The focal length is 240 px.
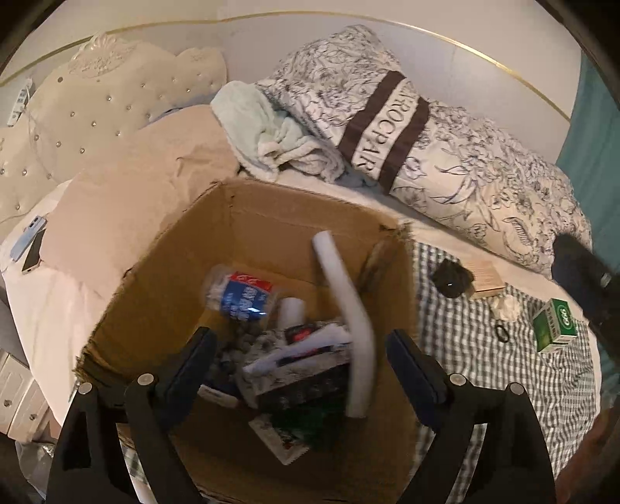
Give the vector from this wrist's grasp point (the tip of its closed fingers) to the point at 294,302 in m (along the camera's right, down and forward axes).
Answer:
(-0.008, 0.011, 0.159)

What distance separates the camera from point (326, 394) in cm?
19.8

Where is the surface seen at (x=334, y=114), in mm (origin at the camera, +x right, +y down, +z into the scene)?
(67, -303, 406)

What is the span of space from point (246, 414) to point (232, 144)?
507 mm

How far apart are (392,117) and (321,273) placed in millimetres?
338

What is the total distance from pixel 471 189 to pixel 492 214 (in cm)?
7.6

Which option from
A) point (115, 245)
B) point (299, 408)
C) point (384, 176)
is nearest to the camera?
point (299, 408)

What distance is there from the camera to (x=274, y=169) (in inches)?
20.14

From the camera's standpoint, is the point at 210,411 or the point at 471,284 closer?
the point at 210,411

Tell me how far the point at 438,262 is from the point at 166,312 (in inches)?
17.69

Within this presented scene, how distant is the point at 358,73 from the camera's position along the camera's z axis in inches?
16.58

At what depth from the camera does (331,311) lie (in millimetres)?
319

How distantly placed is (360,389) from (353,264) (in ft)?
0.528

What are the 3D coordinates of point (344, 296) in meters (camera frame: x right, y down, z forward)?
(0.043, 0.031, 0.237)

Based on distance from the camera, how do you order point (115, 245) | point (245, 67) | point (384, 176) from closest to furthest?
point (115, 245), point (384, 176), point (245, 67)

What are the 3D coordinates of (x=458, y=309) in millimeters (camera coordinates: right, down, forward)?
(271, 76, 341)

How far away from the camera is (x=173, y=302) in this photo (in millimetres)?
218

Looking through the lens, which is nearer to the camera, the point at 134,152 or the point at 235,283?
the point at 235,283

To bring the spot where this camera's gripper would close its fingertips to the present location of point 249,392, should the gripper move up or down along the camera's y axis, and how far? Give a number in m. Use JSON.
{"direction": "down", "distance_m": 0.079}

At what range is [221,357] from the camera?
0.693ft

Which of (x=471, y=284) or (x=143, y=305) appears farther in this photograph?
(x=471, y=284)

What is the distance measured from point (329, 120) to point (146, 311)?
0.450 metres

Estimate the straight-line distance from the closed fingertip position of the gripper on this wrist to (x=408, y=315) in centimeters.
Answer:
9.5

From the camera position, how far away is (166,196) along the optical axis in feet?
1.073

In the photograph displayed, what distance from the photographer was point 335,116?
0.405 meters

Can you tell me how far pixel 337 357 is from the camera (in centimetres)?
20.2

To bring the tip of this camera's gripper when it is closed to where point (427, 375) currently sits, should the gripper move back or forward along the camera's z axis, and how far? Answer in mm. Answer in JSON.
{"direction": "back", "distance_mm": 61}
